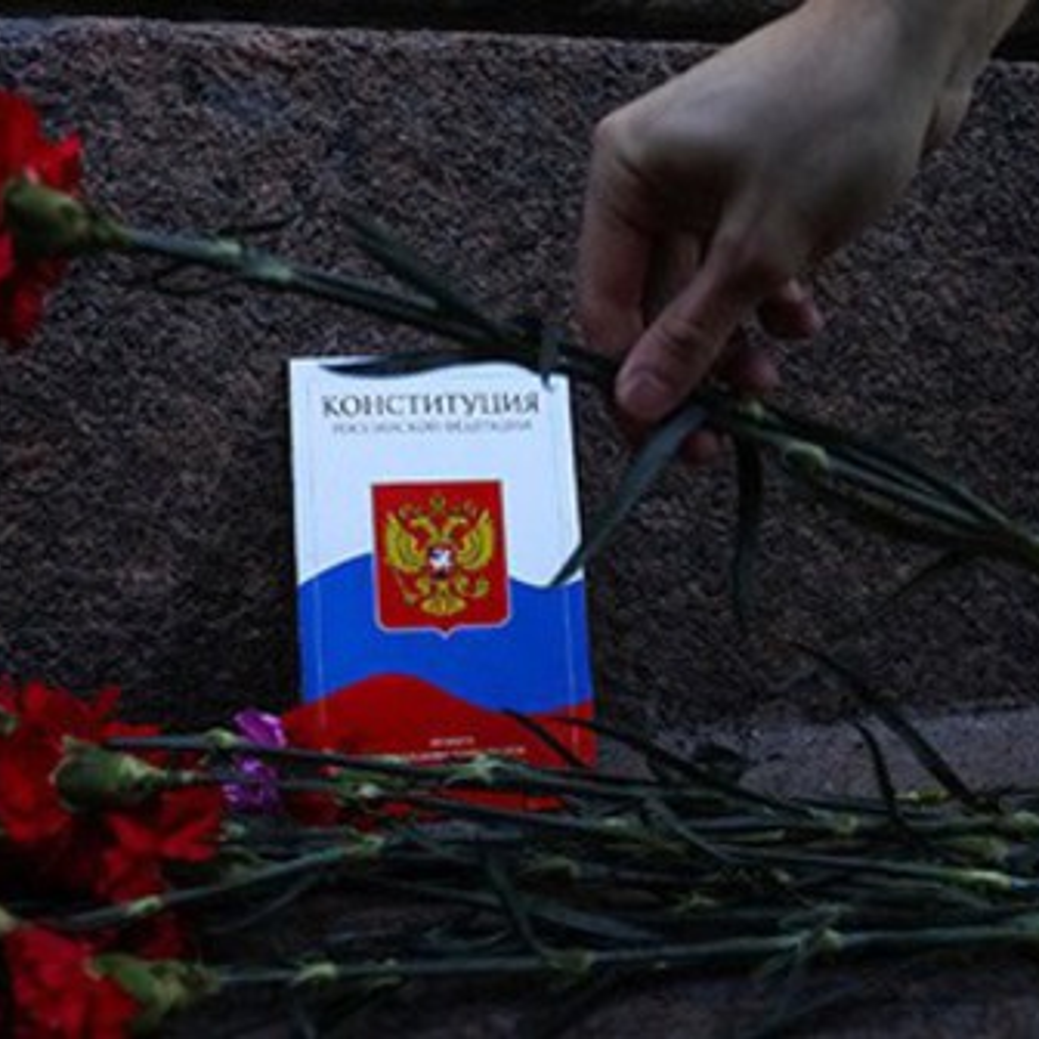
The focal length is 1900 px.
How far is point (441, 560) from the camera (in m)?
1.256
